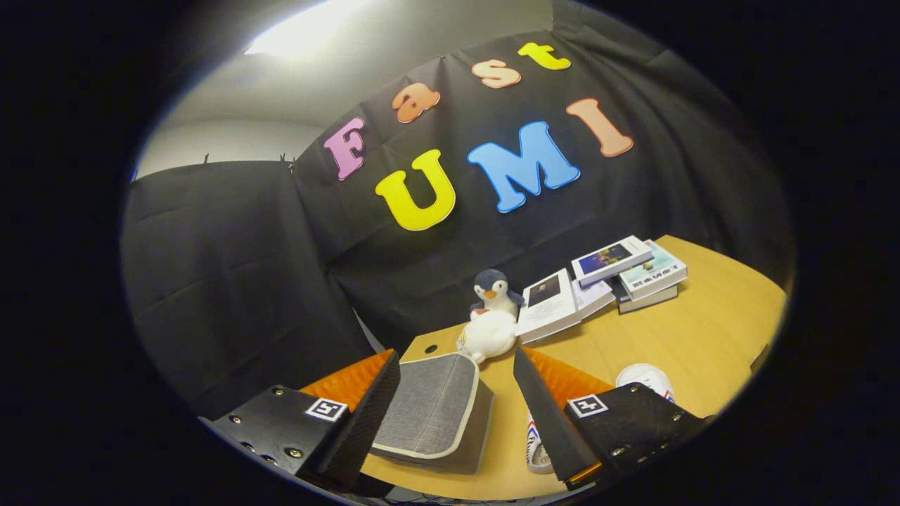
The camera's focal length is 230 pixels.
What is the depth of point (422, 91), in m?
0.78
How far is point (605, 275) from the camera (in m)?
0.54
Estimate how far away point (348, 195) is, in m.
1.02
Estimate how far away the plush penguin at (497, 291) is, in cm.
71.9
